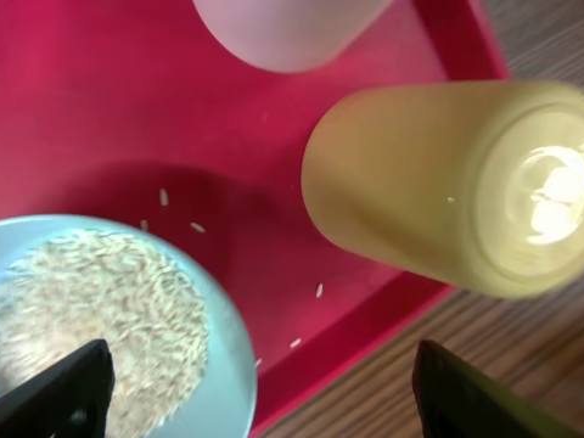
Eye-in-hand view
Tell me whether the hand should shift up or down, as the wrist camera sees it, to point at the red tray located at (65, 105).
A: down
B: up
B: up
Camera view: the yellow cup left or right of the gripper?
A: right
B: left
A: right
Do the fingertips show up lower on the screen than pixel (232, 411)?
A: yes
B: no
B: no
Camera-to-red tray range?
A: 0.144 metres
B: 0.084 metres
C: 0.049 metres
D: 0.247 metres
A: 0.144 metres
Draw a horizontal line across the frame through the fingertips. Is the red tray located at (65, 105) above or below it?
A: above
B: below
A: above
